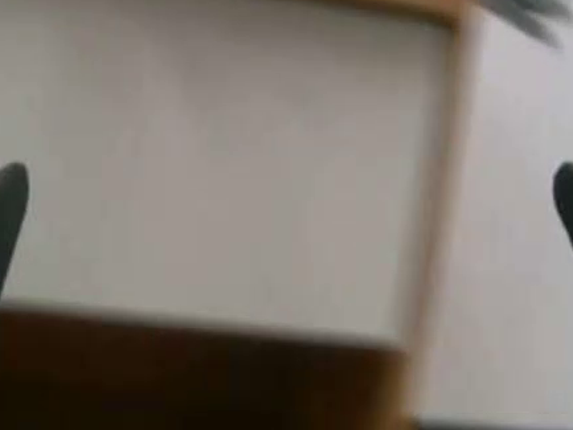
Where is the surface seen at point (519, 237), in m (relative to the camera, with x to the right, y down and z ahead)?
(0.270, 0.019, 0.784)

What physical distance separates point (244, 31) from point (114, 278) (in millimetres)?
127

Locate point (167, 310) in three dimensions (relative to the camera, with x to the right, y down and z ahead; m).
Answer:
(-0.070, 0.041, 0.373)

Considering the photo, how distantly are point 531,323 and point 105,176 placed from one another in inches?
24.55

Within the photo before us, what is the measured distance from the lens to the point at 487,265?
0.785 metres

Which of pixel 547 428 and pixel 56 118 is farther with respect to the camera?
pixel 547 428

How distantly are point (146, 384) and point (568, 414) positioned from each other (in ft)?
1.755

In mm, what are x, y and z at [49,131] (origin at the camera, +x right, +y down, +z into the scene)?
(-125, -33, 329)

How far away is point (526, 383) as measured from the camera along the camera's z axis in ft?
2.737

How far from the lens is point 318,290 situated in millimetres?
390

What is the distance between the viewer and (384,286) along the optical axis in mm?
397

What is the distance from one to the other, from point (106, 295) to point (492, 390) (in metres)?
0.598

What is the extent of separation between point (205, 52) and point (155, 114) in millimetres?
37

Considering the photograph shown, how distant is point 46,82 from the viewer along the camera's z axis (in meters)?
0.322

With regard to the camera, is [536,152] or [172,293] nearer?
[172,293]

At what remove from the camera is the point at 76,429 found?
2.018ft

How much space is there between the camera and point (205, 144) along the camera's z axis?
0.350 metres

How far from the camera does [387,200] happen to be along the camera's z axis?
0.382m

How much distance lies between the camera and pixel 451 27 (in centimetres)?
36.3

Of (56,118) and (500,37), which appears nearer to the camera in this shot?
(56,118)
